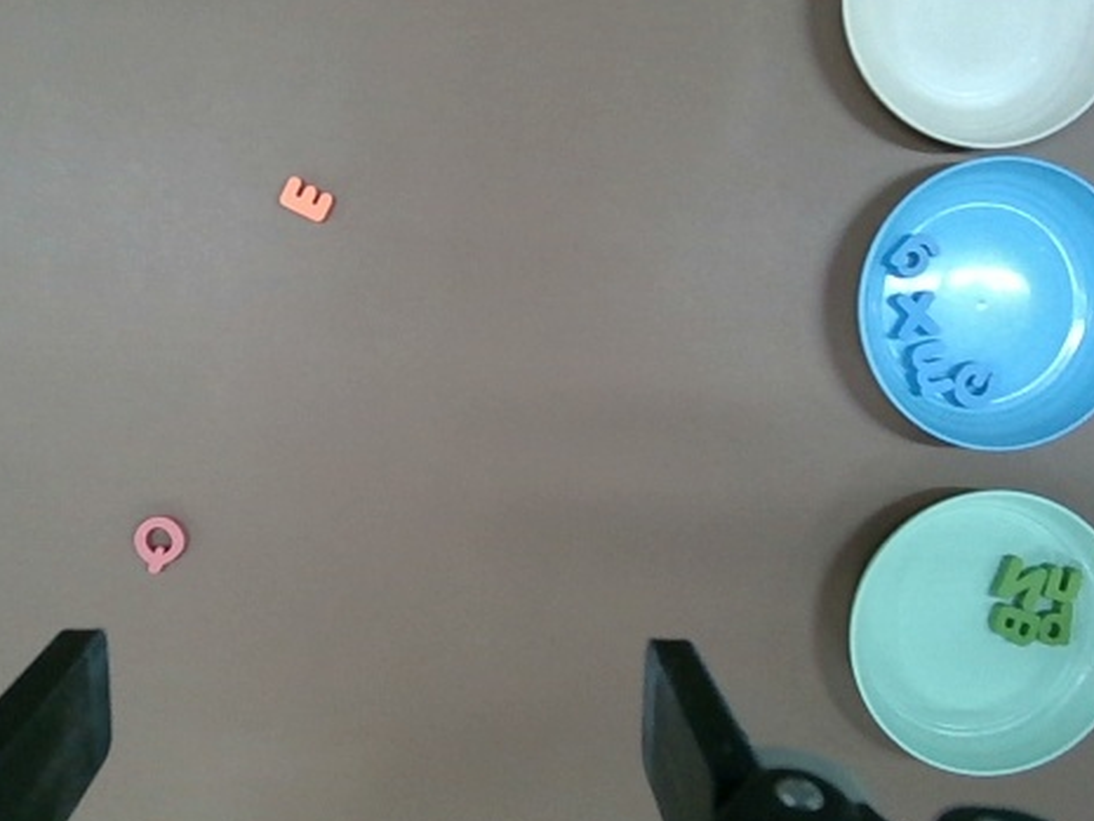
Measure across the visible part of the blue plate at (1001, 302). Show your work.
Real span ≈ 19.7 cm
Opposite edges: (1002, 158), (1002, 450)
Apparent span = 450 - 158 = 292 px
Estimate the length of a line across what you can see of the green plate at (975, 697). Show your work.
Real span ≈ 19.4 cm
Opposite edges: (991, 492), (991, 772)
Apparent span = 772 - 492 = 280 px
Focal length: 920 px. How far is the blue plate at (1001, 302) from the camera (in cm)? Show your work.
Distance = focal length · real span / apparent span = 920 · 19.7 / 292 = 62.1 cm
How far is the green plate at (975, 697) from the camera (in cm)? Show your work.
Distance = focal length · real span / apparent span = 920 · 19.4 / 280 = 63.7 cm
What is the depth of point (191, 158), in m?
0.609
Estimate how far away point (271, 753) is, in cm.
62.9
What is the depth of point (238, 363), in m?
0.616
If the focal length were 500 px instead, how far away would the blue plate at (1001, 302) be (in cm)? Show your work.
Distance = focal length · real span / apparent span = 500 · 19.7 / 292 = 33.7 cm
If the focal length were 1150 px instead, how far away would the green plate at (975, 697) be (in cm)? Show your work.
Distance = focal length · real span / apparent span = 1150 · 19.4 / 280 = 79.7 cm
